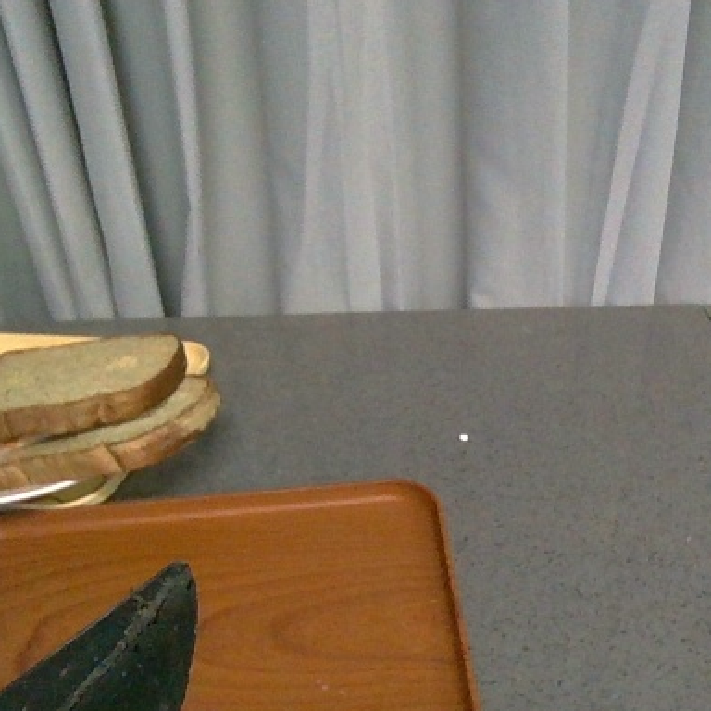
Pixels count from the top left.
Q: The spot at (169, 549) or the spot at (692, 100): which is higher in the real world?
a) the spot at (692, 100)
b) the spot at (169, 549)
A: a) the spot at (692, 100)
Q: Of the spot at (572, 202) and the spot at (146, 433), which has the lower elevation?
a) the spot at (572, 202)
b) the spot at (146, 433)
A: b) the spot at (146, 433)
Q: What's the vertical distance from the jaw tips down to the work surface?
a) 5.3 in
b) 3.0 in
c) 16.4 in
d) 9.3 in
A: d) 9.3 in
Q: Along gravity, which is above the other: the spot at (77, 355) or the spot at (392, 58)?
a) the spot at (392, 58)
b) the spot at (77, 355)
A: a) the spot at (392, 58)
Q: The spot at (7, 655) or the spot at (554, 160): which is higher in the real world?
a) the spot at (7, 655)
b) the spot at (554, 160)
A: b) the spot at (554, 160)
